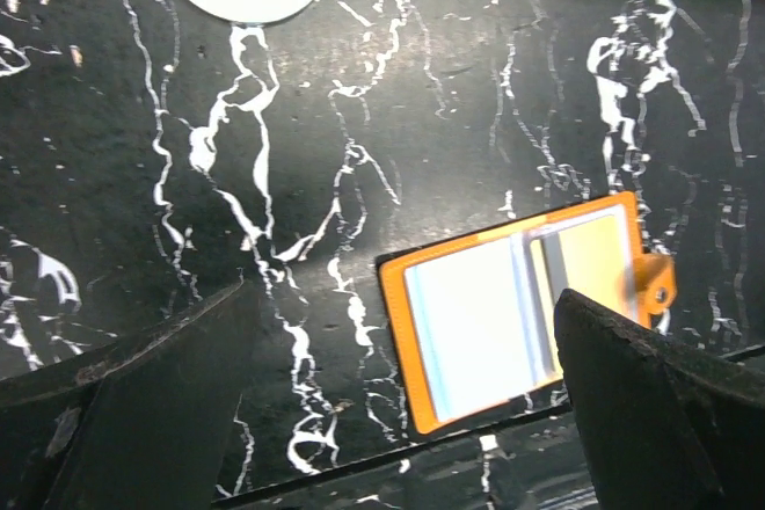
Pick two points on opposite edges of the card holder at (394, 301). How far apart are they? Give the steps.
Physical size ≈ 17.2 cm
Opposite edges: (395, 349), (673, 264)
Apparent size = √((673 - 395)² + (349 - 264)²) = 291 px
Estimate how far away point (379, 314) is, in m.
0.272
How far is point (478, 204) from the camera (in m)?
0.275
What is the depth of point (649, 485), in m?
0.090
